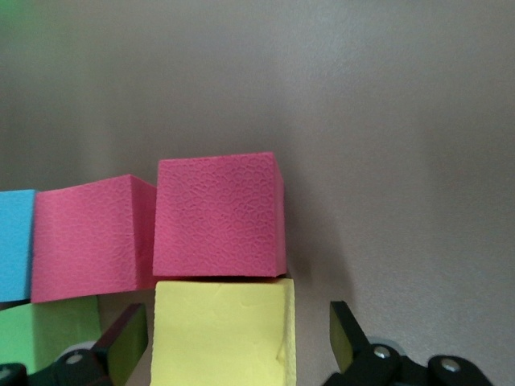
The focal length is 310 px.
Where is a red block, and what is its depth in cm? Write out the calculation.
Position in the image: (219, 216)
Edge pixels: (218, 156), (219, 276)
Span in the image = sqrt((219 - 218)**2 + (276 - 156)**2) = 120 px
Physical span ~ 5.8 cm
Depth = focal length * physical span / span in the image = 310 * 5.8 / 120 = 15.0 cm
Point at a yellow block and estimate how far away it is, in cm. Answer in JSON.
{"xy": [224, 330], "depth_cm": 13.6}
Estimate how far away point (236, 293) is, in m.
0.139
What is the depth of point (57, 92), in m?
0.265
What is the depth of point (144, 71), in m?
0.253
